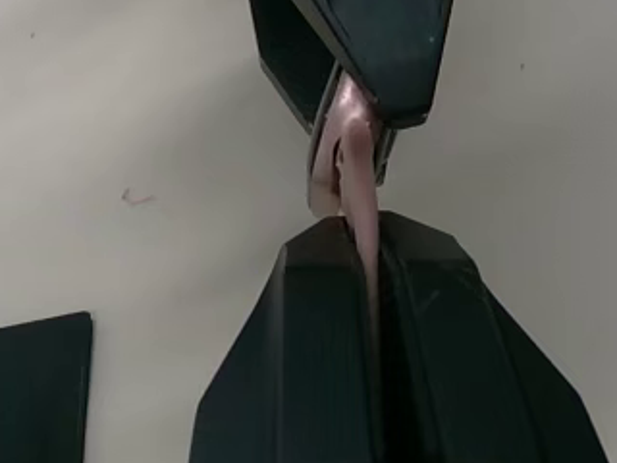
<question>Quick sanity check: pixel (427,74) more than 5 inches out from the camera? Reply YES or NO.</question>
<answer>NO.</answer>
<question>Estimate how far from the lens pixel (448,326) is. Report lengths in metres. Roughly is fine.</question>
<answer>Around 0.07 metres.</answer>
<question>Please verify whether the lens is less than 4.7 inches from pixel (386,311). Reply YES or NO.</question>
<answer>YES.</answer>
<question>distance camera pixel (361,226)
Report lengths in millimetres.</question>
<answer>Maybe 87 millimetres.</answer>
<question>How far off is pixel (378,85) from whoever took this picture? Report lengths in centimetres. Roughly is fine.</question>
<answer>Looks like 8 centimetres.</answer>
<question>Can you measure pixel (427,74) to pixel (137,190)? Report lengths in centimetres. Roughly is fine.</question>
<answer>~15 centimetres</answer>
